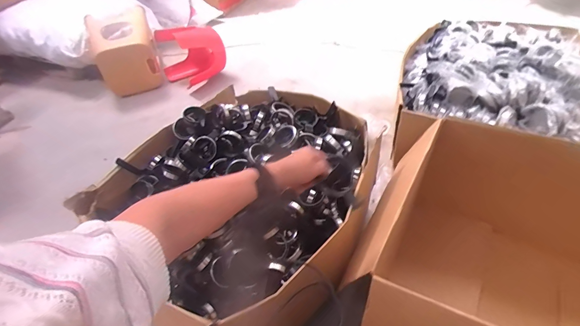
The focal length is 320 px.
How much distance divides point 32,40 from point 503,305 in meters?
2.347

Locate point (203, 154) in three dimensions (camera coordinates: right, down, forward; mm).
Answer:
(-252, -26, 939)

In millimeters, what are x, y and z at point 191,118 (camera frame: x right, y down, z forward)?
(-293, -133, 952)

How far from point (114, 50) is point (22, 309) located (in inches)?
73.06

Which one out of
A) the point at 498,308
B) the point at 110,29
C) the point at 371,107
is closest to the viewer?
the point at 498,308

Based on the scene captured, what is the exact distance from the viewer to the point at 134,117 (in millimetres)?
1605

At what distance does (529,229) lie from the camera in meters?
0.899

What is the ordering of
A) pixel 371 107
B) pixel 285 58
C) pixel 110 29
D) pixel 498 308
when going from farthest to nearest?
pixel 285 58, pixel 110 29, pixel 371 107, pixel 498 308

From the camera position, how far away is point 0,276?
5.90 inches

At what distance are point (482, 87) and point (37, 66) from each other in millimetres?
2238

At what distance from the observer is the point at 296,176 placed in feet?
1.716

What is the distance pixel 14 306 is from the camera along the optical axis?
5.49 inches

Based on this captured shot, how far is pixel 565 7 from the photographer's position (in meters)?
2.021

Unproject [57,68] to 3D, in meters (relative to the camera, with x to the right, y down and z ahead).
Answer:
(-1.335, -0.543, 1.846)

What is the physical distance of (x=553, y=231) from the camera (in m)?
0.868

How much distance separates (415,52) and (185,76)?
1.222 m

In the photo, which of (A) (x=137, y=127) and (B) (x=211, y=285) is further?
(A) (x=137, y=127)

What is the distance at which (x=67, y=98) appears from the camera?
67.97 inches

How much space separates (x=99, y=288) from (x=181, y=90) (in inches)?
64.99

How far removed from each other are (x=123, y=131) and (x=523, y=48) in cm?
166.1

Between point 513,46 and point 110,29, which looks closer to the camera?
point 513,46

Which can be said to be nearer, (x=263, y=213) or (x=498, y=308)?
(x=263, y=213)

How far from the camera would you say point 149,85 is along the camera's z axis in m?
2.024
